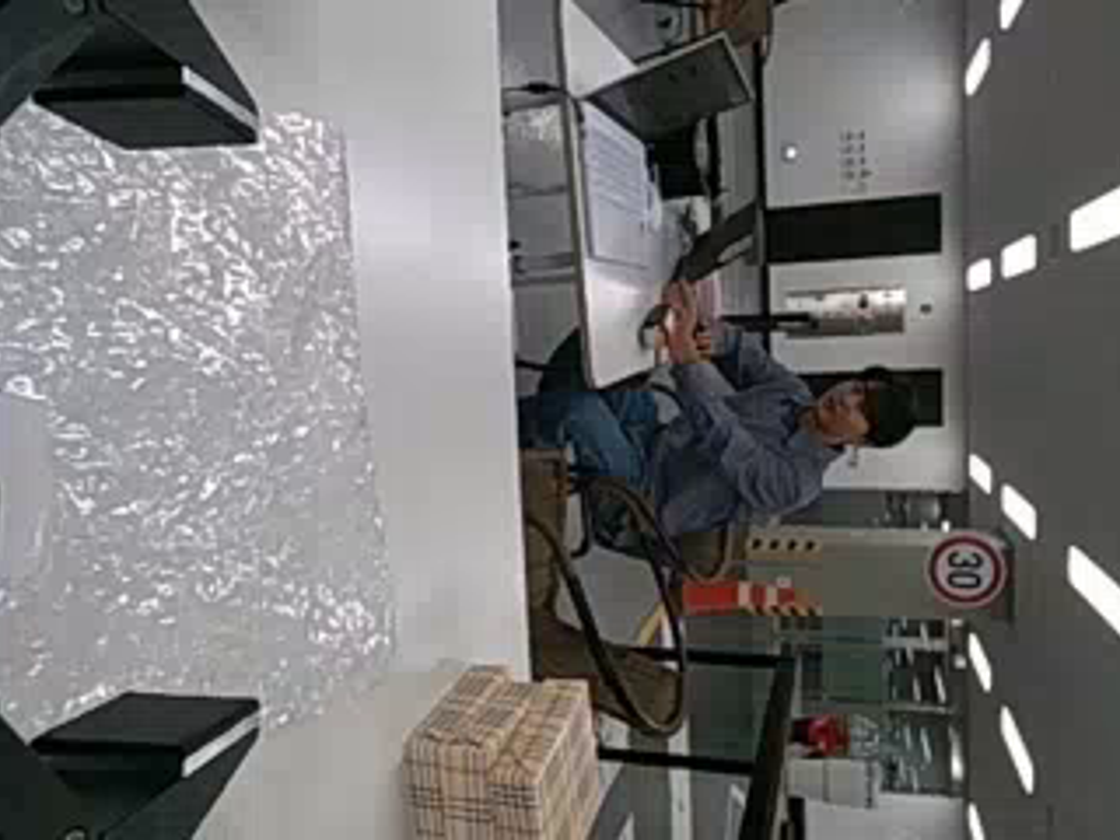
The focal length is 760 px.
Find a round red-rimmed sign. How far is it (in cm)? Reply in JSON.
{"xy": [964, 568], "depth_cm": 456.4}
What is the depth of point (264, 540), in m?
0.307
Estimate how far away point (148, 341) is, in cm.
25.4
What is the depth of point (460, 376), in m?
0.569
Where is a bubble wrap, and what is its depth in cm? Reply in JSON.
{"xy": [201, 586], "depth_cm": 27.7}
